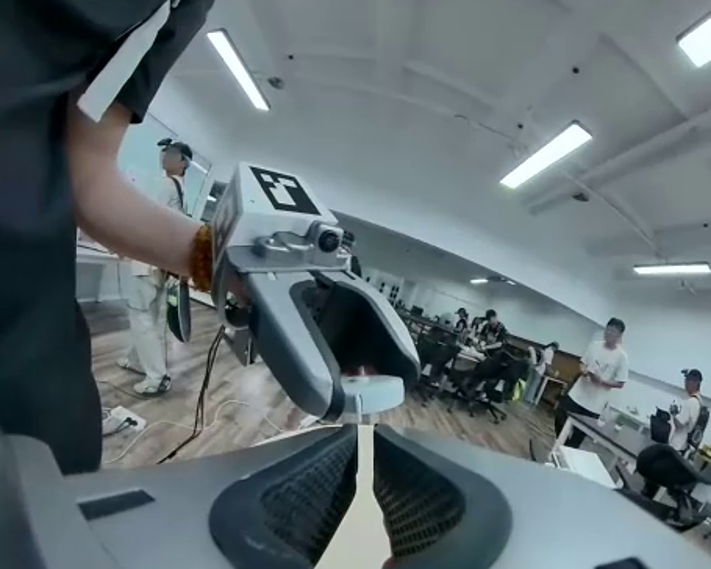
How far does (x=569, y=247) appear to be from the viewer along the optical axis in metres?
3.27

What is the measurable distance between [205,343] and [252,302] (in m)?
2.94

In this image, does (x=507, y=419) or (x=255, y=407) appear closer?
(x=255, y=407)

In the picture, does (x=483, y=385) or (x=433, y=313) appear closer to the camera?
(x=483, y=385)

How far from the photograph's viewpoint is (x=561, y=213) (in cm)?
299.6

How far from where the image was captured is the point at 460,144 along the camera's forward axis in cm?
303.3

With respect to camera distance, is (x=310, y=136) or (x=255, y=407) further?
(x=310, y=136)

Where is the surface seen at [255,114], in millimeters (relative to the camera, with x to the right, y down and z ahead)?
(-1637, -2801, 3360)

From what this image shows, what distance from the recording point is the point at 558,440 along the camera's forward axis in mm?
1398

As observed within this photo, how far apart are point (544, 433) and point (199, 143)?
7.33m

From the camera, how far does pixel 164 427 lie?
42.84 inches

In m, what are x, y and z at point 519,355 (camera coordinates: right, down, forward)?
(2.104, 0.873, 2.548)

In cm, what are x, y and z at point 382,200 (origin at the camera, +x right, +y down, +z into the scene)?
(38.1, -123.1, 339.1)

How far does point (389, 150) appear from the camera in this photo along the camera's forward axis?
10.877ft

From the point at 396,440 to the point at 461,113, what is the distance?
3568 mm

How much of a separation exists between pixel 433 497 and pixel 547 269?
15.069 ft

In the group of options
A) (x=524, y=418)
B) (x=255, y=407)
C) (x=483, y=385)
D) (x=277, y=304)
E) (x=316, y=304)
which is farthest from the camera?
(x=524, y=418)

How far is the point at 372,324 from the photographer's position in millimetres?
171

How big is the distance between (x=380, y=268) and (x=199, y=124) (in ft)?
14.13

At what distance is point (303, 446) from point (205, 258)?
7.03 inches

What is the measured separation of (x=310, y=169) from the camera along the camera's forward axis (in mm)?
3410

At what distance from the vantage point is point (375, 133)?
10.810 feet

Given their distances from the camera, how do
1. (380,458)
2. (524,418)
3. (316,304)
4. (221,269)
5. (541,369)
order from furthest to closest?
(541,369), (524,418), (316,304), (221,269), (380,458)
